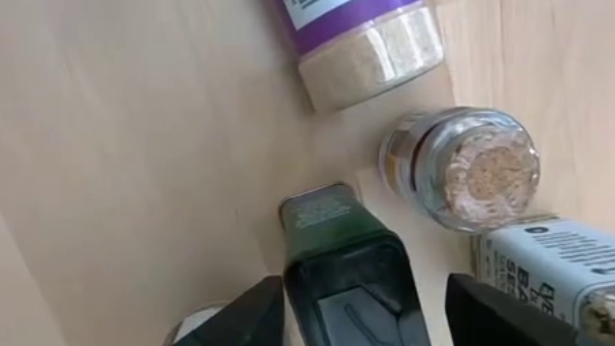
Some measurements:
If the black lid at 362,334 were nudged slightly to the right from the camera's view, would the black lid at 362,334 and the taller bottle at 595,285 end up closer together or further apart? Format: JSON
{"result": "closer together"}
Is the black lid at 362,334 the wrong answer to 'which is more to the right in this image, the black lid at 362,334 or the taller bottle at 595,285?'
Format: JSON
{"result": "yes"}
